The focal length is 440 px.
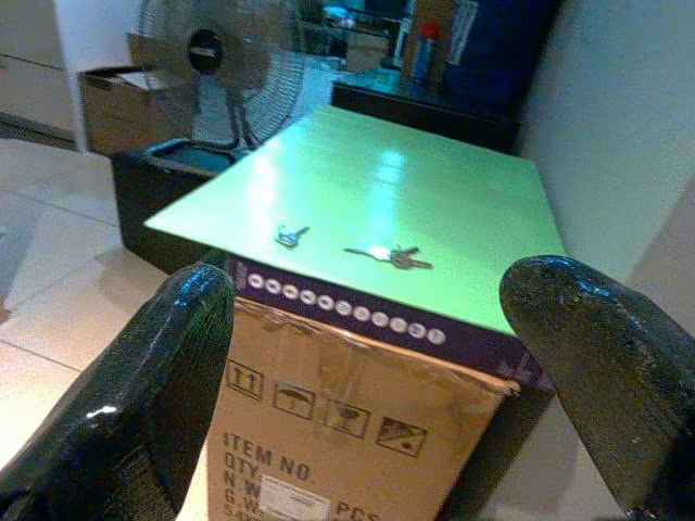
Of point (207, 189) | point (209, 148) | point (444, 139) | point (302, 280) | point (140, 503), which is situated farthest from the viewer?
point (209, 148)

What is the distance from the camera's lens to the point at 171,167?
3.542ft

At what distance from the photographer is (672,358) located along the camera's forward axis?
62mm

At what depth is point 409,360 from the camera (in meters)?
0.412

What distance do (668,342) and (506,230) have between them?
0.521 meters

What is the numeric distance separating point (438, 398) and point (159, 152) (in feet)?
3.382

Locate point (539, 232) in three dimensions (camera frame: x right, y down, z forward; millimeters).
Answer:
(249, -31, 575)

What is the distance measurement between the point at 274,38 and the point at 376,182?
0.554 m

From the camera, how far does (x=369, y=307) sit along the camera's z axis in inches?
15.97

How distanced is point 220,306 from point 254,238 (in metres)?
0.362

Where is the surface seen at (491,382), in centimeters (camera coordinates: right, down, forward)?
(12.9, 11.4, 39.8)

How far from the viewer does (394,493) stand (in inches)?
19.76

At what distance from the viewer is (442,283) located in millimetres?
432

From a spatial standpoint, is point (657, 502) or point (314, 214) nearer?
point (657, 502)

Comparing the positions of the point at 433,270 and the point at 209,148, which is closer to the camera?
the point at 433,270

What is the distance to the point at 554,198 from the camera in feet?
2.268

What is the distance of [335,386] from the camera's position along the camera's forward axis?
1.486 ft
